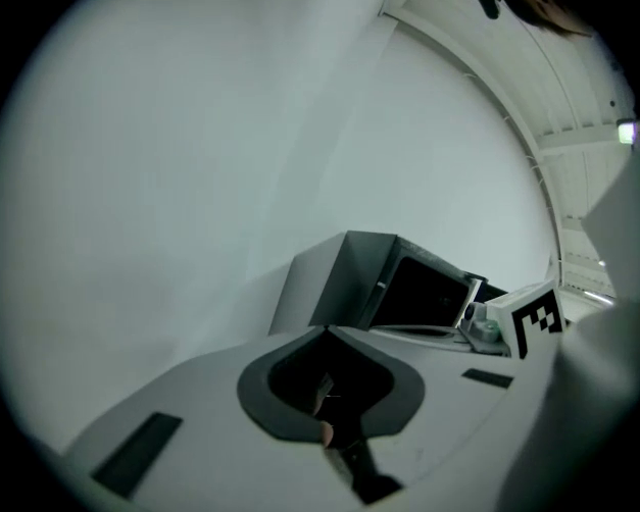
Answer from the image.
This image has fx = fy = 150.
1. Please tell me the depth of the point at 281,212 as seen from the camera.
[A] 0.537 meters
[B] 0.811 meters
A
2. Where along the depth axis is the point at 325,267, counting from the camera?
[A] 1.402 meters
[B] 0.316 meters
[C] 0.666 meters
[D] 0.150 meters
C
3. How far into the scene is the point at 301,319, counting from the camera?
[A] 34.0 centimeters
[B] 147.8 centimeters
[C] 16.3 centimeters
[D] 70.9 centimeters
D
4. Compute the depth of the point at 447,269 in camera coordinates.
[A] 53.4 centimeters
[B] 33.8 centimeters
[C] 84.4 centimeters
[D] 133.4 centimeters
B
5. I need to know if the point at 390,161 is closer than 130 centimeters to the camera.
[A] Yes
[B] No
A
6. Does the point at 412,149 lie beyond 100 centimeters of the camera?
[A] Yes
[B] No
B
